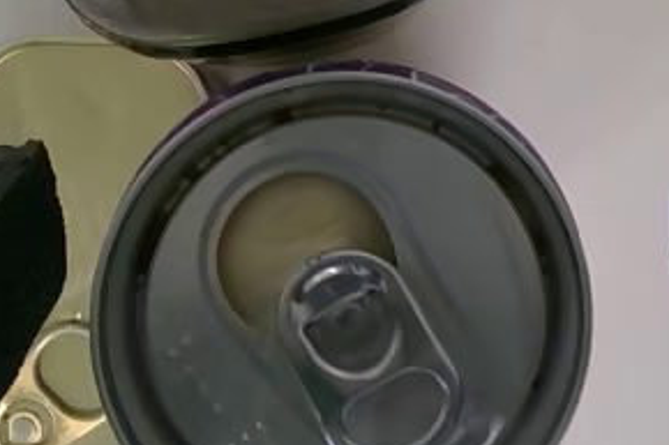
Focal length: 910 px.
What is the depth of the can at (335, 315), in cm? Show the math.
True size ≈ 5.5 cm
Opposite edges: (93, 315), (589, 315)
Apparent size = 589 - 93 = 496 px
Depth = focal length * true size / apparent size = 910 * 5.5 / 496 = 10.1 cm
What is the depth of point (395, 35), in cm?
25.0
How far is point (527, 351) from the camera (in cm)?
10.1
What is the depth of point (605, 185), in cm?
25.4
